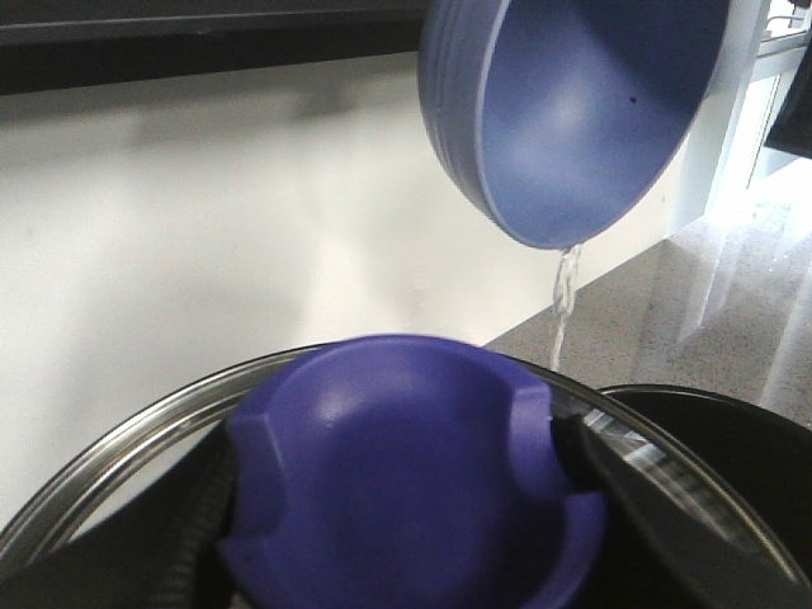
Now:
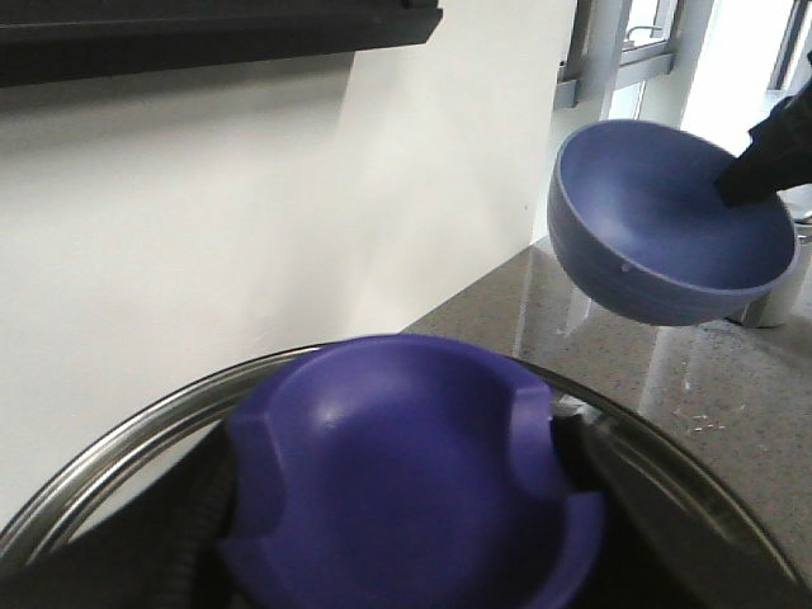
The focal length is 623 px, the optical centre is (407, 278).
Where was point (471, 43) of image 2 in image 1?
hidden
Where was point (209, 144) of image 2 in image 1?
[392, 126]
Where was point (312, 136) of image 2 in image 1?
hidden
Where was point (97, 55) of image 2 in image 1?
[334, 43]
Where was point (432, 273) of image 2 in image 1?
[568, 260]
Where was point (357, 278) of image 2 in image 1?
[501, 260]
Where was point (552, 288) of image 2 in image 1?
[690, 282]
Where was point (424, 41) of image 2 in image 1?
hidden
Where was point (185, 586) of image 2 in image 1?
on the gripper
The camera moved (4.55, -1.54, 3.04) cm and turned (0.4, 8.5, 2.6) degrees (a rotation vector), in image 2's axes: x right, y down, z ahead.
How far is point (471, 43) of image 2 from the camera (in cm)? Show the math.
In image 1: hidden, so can't triangulate
Depth by eye ≈ 59.4 cm
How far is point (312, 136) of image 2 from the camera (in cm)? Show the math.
In image 1: hidden, so can't triangulate
Depth by eye ≈ 46.4 cm
